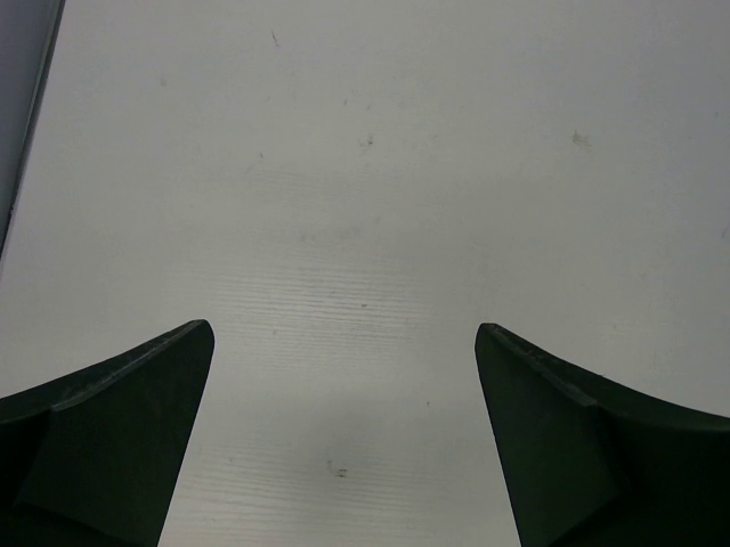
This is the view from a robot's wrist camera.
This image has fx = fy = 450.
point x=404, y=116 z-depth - 39.4 centimetres.
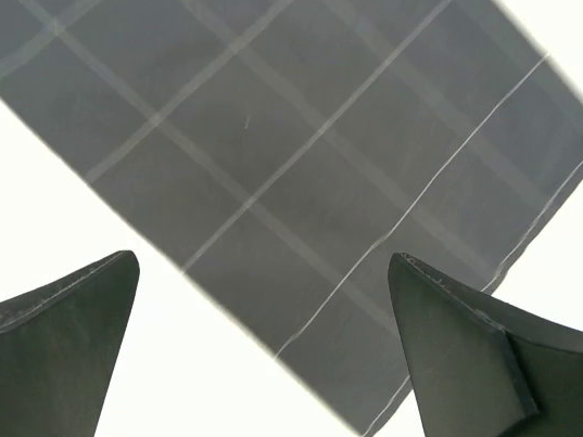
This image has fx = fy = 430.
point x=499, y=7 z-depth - 38.0 centimetres.
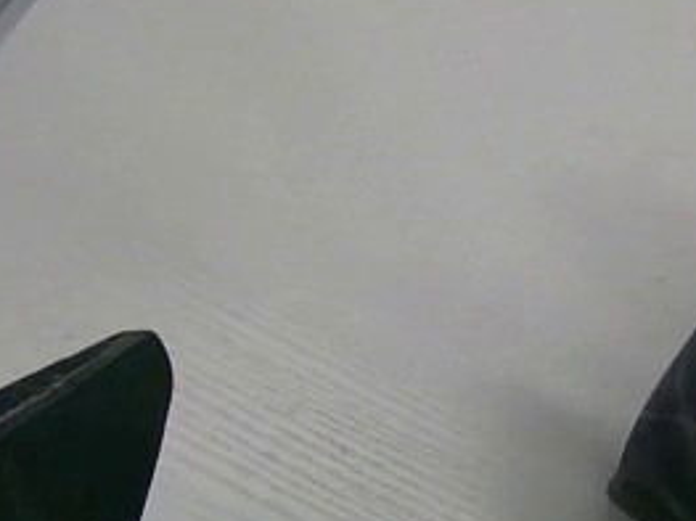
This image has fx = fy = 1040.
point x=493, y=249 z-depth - 43.1 centimetres.
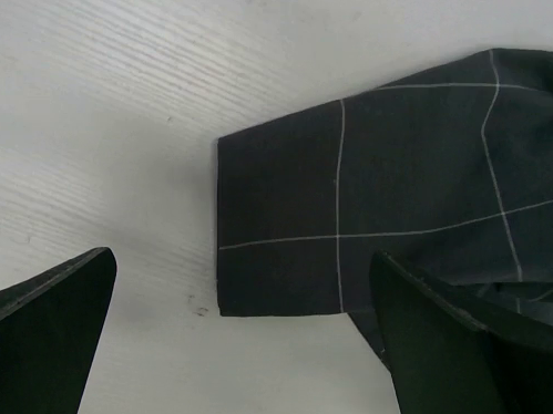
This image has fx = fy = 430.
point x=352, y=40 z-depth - 25.3 centimetres.
